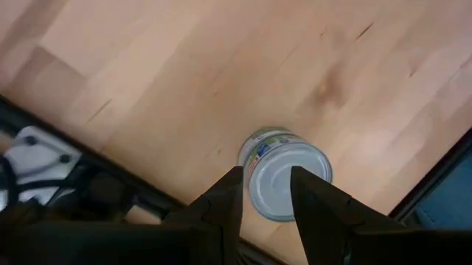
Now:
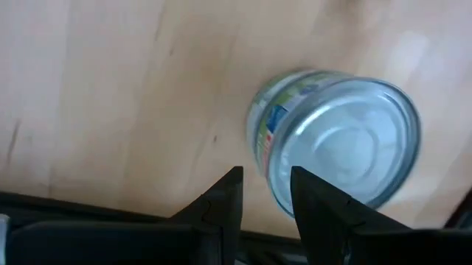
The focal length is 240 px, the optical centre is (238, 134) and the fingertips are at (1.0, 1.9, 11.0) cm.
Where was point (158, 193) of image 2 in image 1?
[170, 174]
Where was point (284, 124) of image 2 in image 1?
[266, 155]
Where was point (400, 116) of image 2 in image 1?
[324, 171]
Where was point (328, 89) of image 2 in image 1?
[293, 144]
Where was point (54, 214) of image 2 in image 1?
[100, 164]
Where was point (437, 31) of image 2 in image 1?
[362, 132]
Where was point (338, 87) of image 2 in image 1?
[298, 145]
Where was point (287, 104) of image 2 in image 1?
[271, 145]
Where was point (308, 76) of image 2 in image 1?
[285, 134]
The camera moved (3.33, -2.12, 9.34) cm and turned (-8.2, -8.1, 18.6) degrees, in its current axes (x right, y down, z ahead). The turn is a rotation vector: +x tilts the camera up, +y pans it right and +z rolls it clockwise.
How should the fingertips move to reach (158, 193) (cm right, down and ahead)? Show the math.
Match in image 1: (170, 174)
Lens distortion: small
Without the rotation = (170, 174) rotated by (8.2, 8.1, -18.6) degrees = (216, 153)
Shift in x = 216 − 158 = 58 px
Pixels from centre = 216 − 238 = -22 px
Depth = (focal length × move right − pixels from centre × move ahead) / shift = (240 × 3.33 − (-22) × 9.34) / 58 = (799.2 − (-205.48)) / 58 = 1004.68 / 58 = 17.3 cm
Right of the camera = (x − centre x) × depth / focal length = (158 − 238) × 17.3 / 240 = -5.8 cm
Down from the camera = (y − centre y) × depth / focal length = (193 − 134) × 17.3 / 240 = 4.3 cm
From the fingertips = (right, down, depth) − fingertips = (-5.8, 4.3, 17.3) − (1.0, 1.9, 11.0) = (-6.8, 2.4, 6.3) cm
If I closed now, would that point be between the fingertips? no
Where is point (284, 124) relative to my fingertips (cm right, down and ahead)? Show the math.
Match in image 1: (266, 155)
Lens distortion: small
Without the rotation = (266, 155) rotated by (8.2, 8.1, -18.6) degrees = (301, 105)
Shift in y = 105 − 124 = -19 px
Pixels from centre = 105 − 134 = -29 px
Depth = (focal length × move down − pixels from centre × move ahead) / shift = (240 × (-2.12) − (-29) × 9.34) / (-19) = (-508.8 − (-270.86)) / (-19) = -237.94 / (-19) = 12.5 cm
Right of the camera = (x − centre x) × depth / focal length = (284 − 238) × 12.5 / 240 = 2.4 cm
Down from the camera = (y − centre y) × depth / focal length = (124 − 134) × 12.5 / 240 = -0.5 cm
From the fingertips = (right, down, depth) − fingertips = (2.4, -0.5, 12.5) − (1.0, 1.9, 11.0) = (1.4, -2.4, 1.5) cm
If I closed now, would that point be between the fingertips? no
